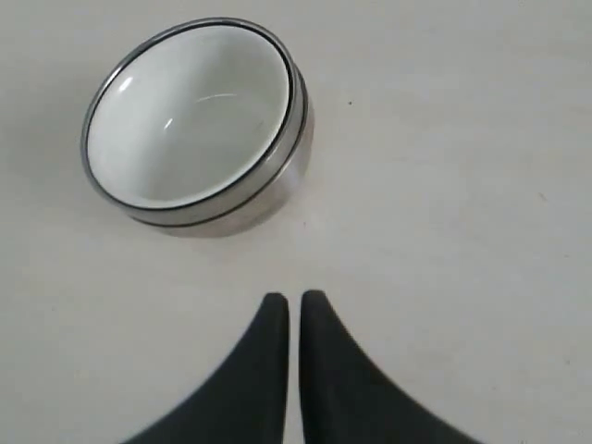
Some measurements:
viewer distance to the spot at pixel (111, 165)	0.278 m
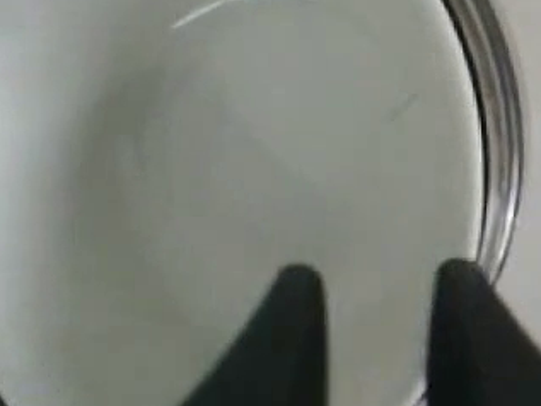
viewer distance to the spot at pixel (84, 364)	0.197 m
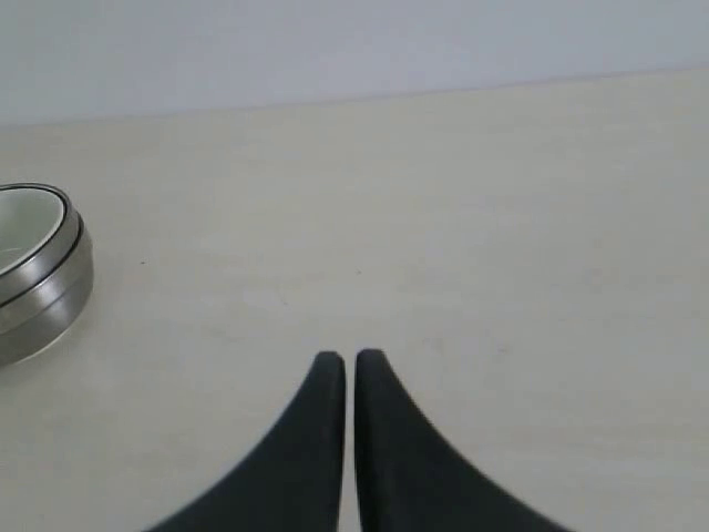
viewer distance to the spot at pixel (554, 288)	0.368 m
